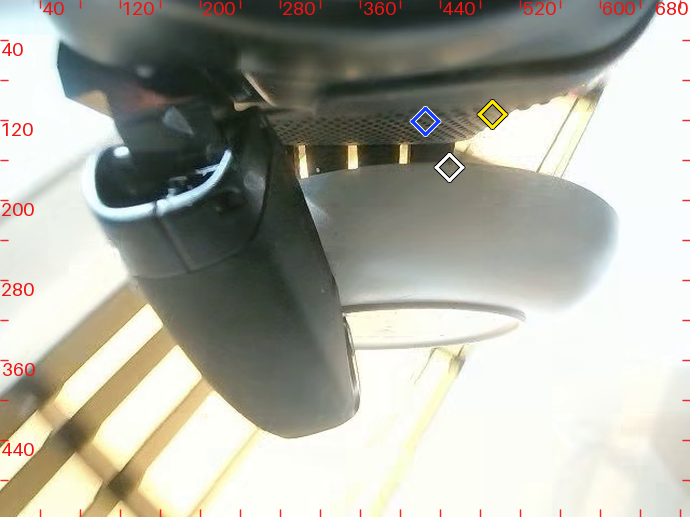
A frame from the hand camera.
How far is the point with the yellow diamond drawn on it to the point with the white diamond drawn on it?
2.8 centimeters.

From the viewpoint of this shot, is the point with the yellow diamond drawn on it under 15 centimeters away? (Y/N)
Y.

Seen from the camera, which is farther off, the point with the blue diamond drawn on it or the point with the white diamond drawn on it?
The point with the white diamond drawn on it.

